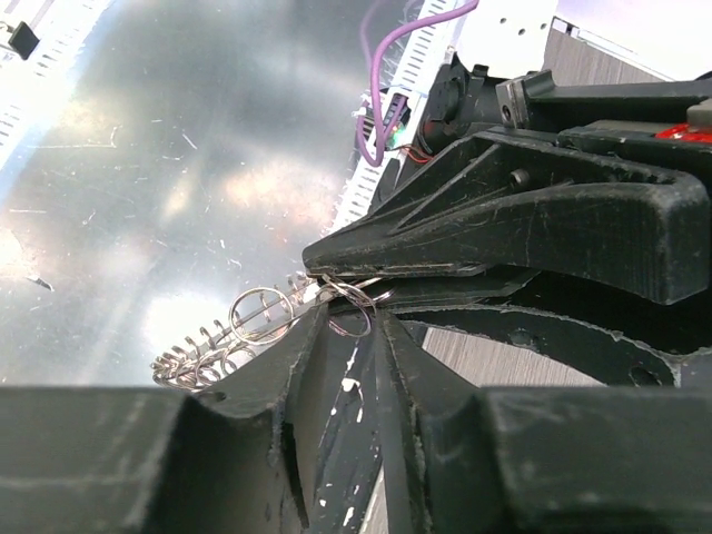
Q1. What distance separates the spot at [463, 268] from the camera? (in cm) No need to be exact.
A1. approx. 13 cm

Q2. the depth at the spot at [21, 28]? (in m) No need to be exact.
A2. approx. 0.44 m

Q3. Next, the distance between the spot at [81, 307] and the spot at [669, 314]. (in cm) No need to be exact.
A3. approx. 47 cm

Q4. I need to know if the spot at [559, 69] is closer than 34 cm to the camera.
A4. no

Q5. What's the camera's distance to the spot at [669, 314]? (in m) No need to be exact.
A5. approx. 0.10 m

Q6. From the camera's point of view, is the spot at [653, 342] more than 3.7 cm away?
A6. yes

